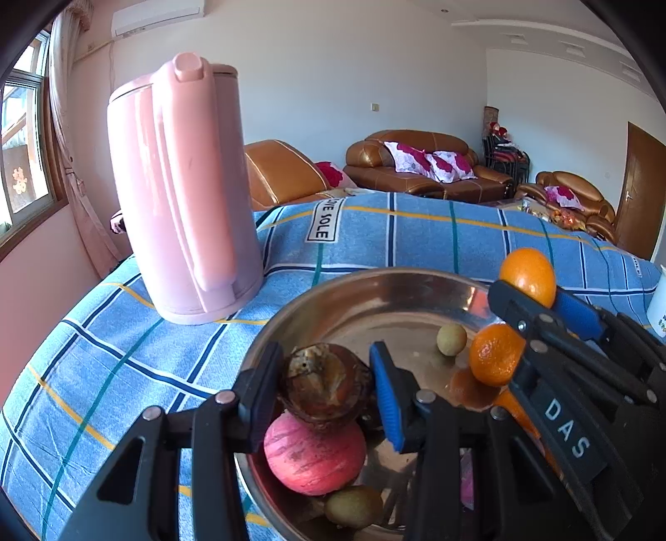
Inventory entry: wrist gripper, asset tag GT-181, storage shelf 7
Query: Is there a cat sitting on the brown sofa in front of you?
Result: No, there is no cat on the sofa.
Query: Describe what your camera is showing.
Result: Black gripper jaws reach over a metal bowl of fruit on a table with a blue patterned cloth, with a pink kettle beside it and brown sofas in the background.
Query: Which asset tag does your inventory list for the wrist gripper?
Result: GT-181
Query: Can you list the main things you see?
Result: Kettle, metal bowl, fruit, tablecloth, sofas, cushions, window
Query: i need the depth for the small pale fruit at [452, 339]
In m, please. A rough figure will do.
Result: 0.18m
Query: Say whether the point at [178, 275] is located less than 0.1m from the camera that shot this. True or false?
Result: False
